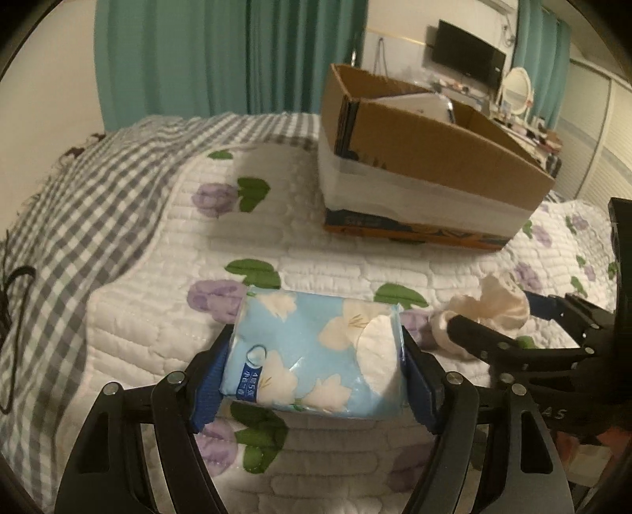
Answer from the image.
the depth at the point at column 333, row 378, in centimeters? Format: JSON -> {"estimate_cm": 8.4}
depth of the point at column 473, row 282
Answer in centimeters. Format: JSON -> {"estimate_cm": 19.8}
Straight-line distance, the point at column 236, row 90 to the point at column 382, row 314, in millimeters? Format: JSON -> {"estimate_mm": 1904}
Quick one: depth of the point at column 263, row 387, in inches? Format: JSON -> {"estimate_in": 3.2}
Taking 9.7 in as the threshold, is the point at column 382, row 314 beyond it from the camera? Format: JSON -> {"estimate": false}
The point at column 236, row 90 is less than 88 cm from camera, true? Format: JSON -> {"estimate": false}
